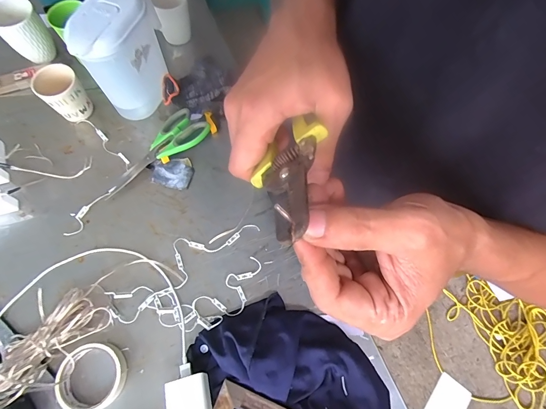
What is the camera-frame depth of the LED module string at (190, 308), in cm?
51.4
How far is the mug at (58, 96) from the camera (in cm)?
59.2
